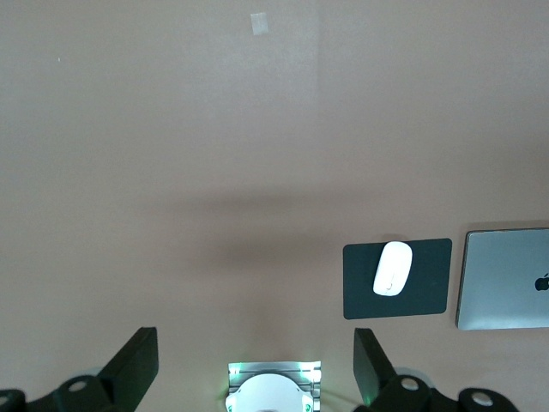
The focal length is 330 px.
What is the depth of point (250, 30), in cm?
52.0
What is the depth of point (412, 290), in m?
0.654
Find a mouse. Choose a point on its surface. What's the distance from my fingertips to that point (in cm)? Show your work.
Where the fingertips would meet: pixel (256, 335), depth ~ 16.4 cm
Mouse: pixel (395, 261), depth ~ 62.1 cm
Forward = object depth - fingertip depth = 62.1 - 16.4 = 45.7 cm
Right of the fingertips ~ 23.2 cm
Down from the fingertips ~ 3.4 cm
Total distance = sqrt(forward**2 + right**2 + down**2) = sqrt(45.7**2 + 23.2**2 + 3.4**2) = 51.4 cm
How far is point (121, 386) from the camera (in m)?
0.117
